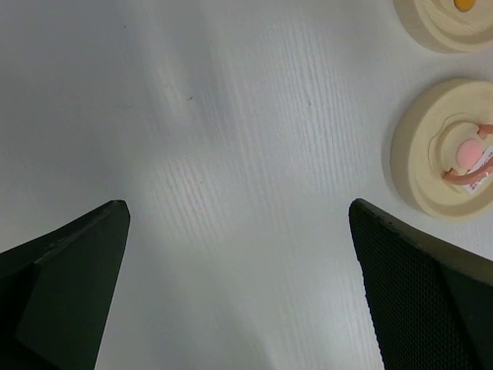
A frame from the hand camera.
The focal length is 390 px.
> Moving forward 20 cm along where it's aimed, does the hand stay short of the pink handle?
(A) Yes (B) No
B
> State whether the cream round lid located at (458, 142) appears left or right of the gripper.
(A) left (B) right
B
> Would the gripper have to move left or right to meet the pink handle?
(A) right (B) left
A
> What is the lateral distance, with direction, from the gripper tips to the small printed label?
(A) 20.1 cm right (B) 20.1 cm left
A
> 30 cm forward along the gripper axis — would that still leave it short of the cream round lid located at (458, 142)?
(A) No (B) Yes
A
> how far in front of the tool tip is the small printed label, along the approach
(A) 6.5 cm (B) 22.3 cm (C) 41.2 cm (D) 12.1 cm
D
